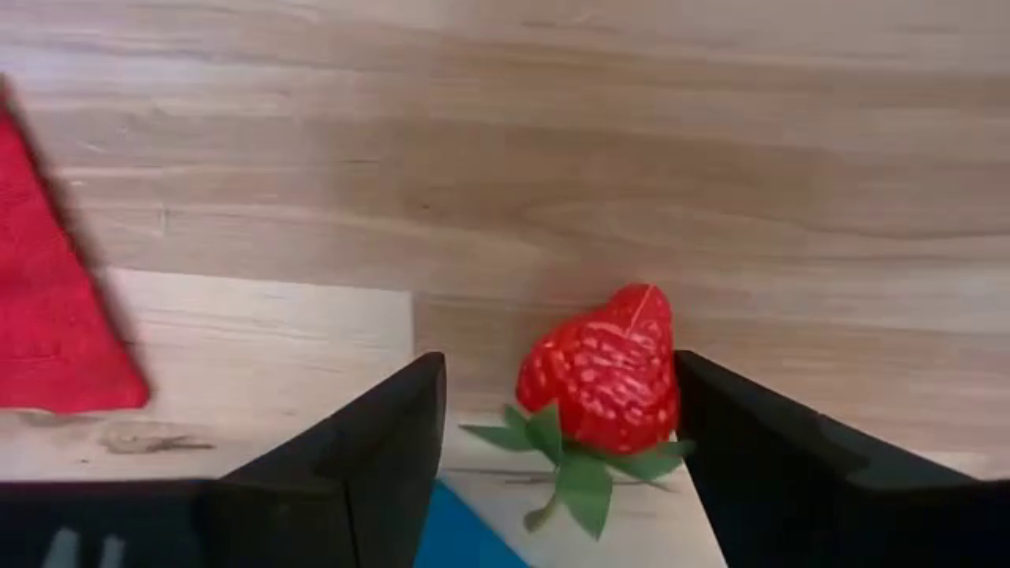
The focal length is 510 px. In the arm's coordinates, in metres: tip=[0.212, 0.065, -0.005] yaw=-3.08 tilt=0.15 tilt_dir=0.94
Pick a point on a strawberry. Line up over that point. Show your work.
Strawberry: pixel (600, 379)
Spot straight below the gripper: (564, 370)
Error right in the image ≈ 0.006 m
Error up in the image ≈ 0.007 m
Image right, in the arm's axes = (cos(yaw), sin(yaw)) = (cos(-3.08), sin(-3.08)) = (-0.998, -0.062)
Image up, in the arm's axes = (-sin(yaw), cos(yaw)) = (0.062, -0.998)
Move = error right * image right + error up * image up = 0.006 * (-0.998, -0.062) + 0.007 * (0.062, -0.998) = (-0.006, -0.007) m
Target = tip + move = (0.212, 0.065) + (-0.006, -0.007) = (0.206, 0.058) m
Distance to move = sqrt((-0.006)^2 + (-0.007)^2) = 0.009 m
Lined up to begin with (within 0.02 m)? 0.009 < 0.02, so yes
